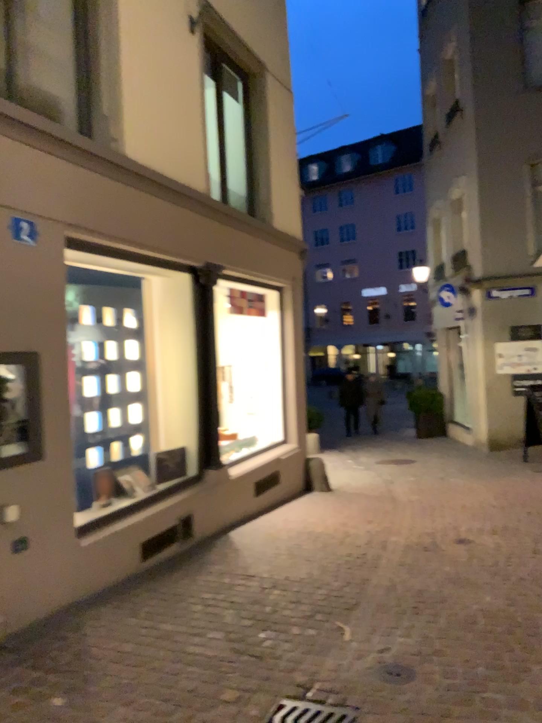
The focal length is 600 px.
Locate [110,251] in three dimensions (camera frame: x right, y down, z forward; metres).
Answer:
(-1.16, -0.74, 4.39)

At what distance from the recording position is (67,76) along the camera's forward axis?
431 centimetres

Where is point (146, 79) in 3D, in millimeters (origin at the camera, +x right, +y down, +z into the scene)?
(-968, -2159, 4742)

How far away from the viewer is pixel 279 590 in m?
4.07

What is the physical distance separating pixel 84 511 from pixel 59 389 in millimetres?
1315

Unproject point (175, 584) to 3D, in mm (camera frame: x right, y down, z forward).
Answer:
(-661, 1610, 4203)

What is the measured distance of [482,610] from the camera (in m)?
3.63

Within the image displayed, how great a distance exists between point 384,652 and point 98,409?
285cm

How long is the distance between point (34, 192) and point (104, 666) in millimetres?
2658

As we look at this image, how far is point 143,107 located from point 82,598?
3618 millimetres

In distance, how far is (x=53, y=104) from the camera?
4191mm

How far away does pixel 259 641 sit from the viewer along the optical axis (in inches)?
129

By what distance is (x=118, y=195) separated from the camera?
4.39m

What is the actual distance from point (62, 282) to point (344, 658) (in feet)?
8.94

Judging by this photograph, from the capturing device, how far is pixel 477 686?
2.76 metres

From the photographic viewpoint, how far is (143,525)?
4633mm

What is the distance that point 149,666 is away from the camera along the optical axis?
3.02 metres
